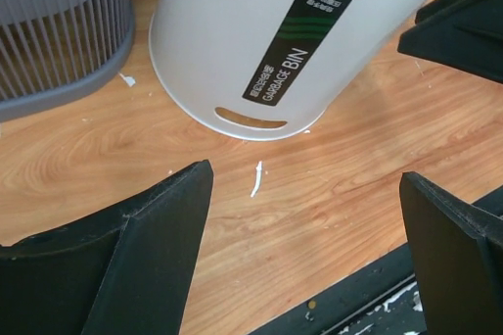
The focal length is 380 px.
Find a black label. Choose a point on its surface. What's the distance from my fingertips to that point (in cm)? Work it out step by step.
Where the fingertips would meet: pixel (305, 177), depth ≈ 14.9 cm
Black label: pixel (317, 8), depth ≈ 20.0 cm
Forward = object depth − fingertip depth = 20.0 − 14.9 = 5.1 cm
Right of the fingertips ≈ 0.6 cm
Down from the fingertips ≈ -8.2 cm
Total distance = √(forward² + right² + down²) = √(5.1² + 0.6² + (-8.2)²) = 9.7 cm
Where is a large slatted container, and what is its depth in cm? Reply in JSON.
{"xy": [61, 18], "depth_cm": 20.6}
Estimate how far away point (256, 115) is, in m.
0.303
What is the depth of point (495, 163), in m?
0.475
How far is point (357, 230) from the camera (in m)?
0.360
